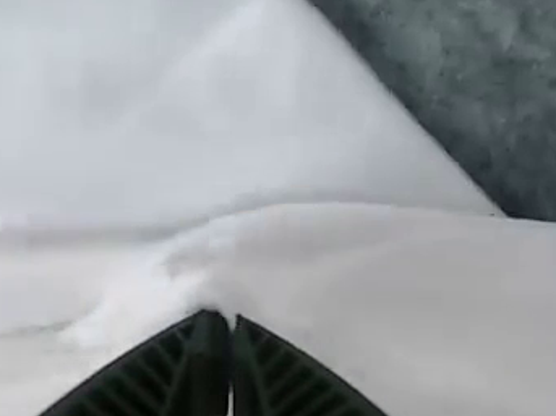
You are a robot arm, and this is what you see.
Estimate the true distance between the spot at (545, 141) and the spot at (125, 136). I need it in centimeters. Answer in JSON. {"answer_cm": 8.0}
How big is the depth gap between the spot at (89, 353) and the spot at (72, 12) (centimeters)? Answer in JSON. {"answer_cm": 2.2}
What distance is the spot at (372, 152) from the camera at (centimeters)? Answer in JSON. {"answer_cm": 13.3}
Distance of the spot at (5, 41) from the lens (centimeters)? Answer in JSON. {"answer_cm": 12.7}
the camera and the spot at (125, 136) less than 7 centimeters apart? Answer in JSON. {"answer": false}
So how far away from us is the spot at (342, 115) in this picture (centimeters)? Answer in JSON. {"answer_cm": 13.1}
